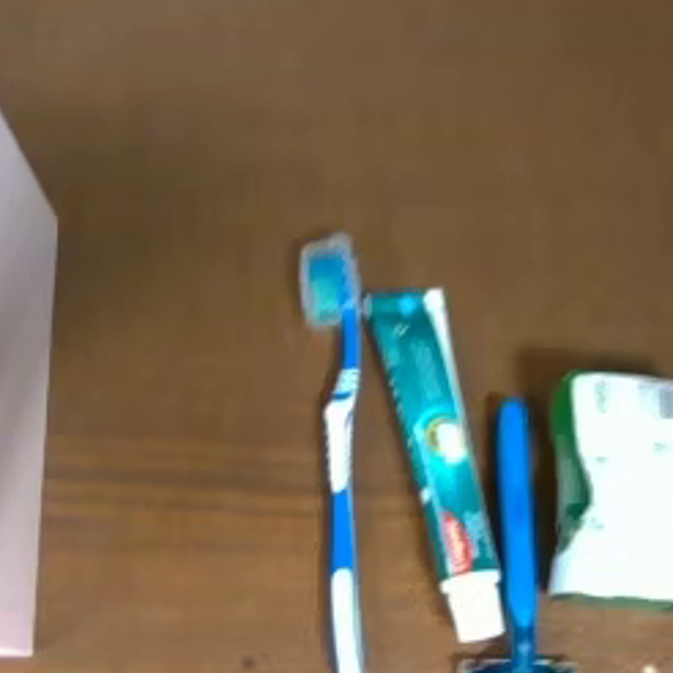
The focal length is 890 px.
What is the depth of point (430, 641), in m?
0.34
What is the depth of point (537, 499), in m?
0.36
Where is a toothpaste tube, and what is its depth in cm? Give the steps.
Position in the image: (408, 315)
Edges: (401, 292), (488, 639)
Size in the image = sqrt((488 - 401)**2 + (639 - 292)**2) = 358 px
Actual size ~ 14.7 cm
Depth = focal length * actual size / size in the image = 890 * 14.7 / 358 = 36.5 cm
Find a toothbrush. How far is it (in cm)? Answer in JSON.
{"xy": [329, 264], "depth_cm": 38.3}
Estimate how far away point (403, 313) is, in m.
0.38
